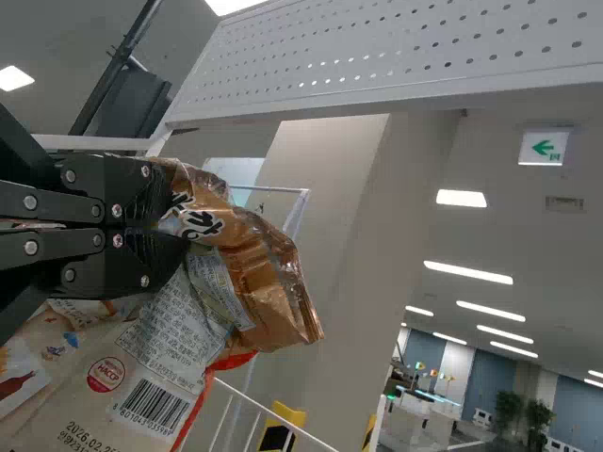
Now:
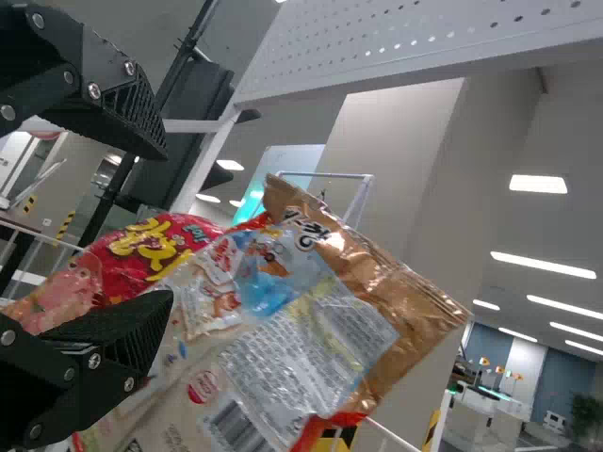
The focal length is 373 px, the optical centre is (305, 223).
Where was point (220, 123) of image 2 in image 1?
[151, 141]
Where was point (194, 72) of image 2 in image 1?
[129, 81]
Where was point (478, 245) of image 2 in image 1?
[410, 256]
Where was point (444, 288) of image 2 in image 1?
[377, 294]
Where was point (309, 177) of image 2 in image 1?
[249, 190]
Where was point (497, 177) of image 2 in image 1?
[424, 192]
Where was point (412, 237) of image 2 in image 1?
[347, 249]
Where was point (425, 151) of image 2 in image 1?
[359, 167]
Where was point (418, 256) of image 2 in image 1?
[353, 267]
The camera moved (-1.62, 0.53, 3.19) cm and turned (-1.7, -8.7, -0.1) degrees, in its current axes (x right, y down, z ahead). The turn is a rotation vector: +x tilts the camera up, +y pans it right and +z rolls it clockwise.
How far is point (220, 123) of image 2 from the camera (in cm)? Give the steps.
Match in image 1: (151, 141)
Lens distortion: small
With the camera's turn undone = (151, 141) rotated by (1.7, 8.7, 0.1) degrees = (213, 133)
Shift in y = 133 - 123 = 10 px
Pixels from centre = 133 - 223 = -90 px
Depth = (focal length * move down - pixels from centre * move ahead) / shift = (373 * 0.53 - (-90) * 3.19) / 10 = (197.69 - (-287.1)) / 10 = 484.79 / 10 = 48.5 cm
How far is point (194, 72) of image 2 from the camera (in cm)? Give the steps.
Match in image 1: (129, 81)
Lens distortion: small
With the camera's turn undone = (129, 81) rotated by (1.7, 8.7, 0.1) degrees = (193, 76)
Shift in y = 76 - 72 = 4 px, too small to triangulate
Estimated depth ~ 173.9 cm
